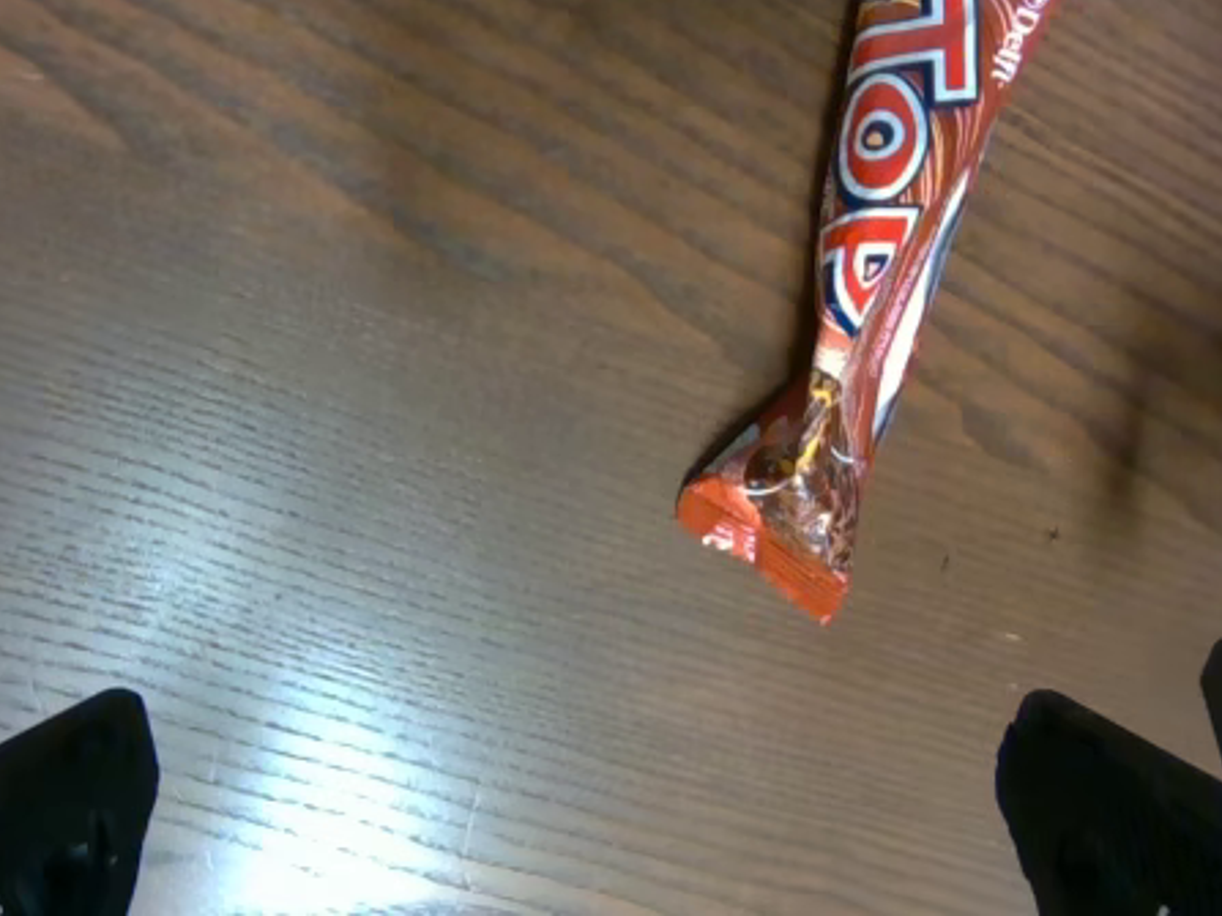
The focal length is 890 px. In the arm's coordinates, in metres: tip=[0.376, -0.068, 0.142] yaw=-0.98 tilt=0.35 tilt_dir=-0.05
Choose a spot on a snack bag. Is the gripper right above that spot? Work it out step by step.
Snack bag: pixel (955, 12)
Spot straight below the gripper: (451, 452)
Error right in the image ~ 0.120 m
Error up in the image ~ 0.112 m
Image right, in the arm's axes = (cos(yaw), sin(yaw)) = (cos(-0.98), sin(-0.98)) = (0.557, -0.830)
Image up, in the arm's axes = (-sin(yaw), cos(yaw)) = (0.830, 0.557)
Move = error right * image right + error up * image up = 0.120 * (0.557, -0.830) + 0.112 * (0.830, 0.557) = (0.160, -0.037) m
Goal = tip + move = (0.376, -0.068) + (0.160, -0.037) = (0.536, -0.105) m
Distance to move = sqrt(0.160**2 + (-0.037)**2) = 0.164 m
Lined up (within 0.02 m)? 0.164 >= 0.02, so no
